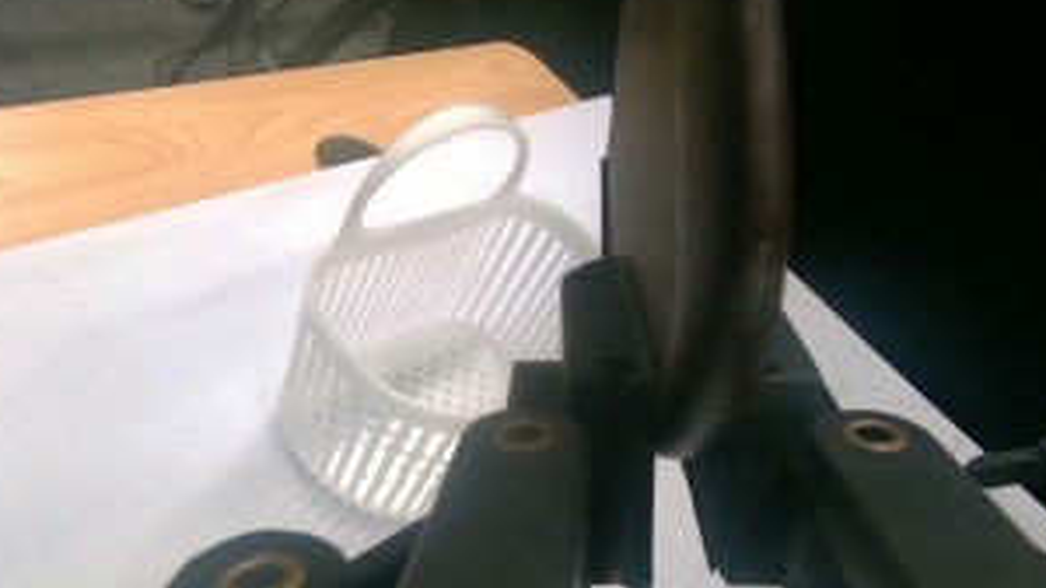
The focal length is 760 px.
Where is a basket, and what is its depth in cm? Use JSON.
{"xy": [432, 288], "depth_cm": 34.3}
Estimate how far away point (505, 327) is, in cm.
38.6
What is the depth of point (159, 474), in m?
0.28
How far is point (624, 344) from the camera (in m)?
0.10
